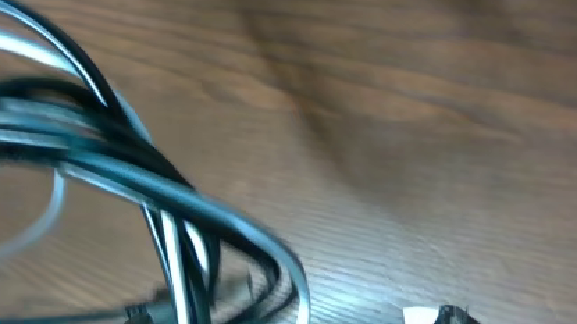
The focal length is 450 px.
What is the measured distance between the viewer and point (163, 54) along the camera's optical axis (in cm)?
34.1

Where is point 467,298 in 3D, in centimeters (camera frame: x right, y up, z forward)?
(9.7, -7.4, 23.8)

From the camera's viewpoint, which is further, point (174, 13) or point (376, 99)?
point (174, 13)

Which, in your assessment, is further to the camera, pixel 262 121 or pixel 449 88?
pixel 262 121

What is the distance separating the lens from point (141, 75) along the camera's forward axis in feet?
1.146

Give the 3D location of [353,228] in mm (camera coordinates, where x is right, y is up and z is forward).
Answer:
(39, -40, 269)

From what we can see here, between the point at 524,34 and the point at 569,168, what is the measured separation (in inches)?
2.89

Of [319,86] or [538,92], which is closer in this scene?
[538,92]

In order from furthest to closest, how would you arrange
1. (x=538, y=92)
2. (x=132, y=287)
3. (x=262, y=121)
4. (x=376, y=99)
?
(x=132, y=287)
(x=262, y=121)
(x=376, y=99)
(x=538, y=92)

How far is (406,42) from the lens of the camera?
26.5 cm

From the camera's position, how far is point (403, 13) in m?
0.267

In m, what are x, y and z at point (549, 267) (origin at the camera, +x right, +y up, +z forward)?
(0.132, -0.053, 0.224)

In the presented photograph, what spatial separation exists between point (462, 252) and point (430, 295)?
0.098ft

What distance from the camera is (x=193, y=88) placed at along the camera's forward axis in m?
0.327

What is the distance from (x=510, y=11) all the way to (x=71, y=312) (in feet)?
1.246

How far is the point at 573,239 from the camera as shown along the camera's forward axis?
220 mm

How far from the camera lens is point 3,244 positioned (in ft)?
1.335

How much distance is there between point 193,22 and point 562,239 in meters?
0.270

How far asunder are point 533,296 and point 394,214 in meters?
0.082

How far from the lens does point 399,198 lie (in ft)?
0.849

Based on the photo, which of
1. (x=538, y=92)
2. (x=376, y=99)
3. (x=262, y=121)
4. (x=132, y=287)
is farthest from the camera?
(x=132, y=287)

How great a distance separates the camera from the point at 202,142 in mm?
320

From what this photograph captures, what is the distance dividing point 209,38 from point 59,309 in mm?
257
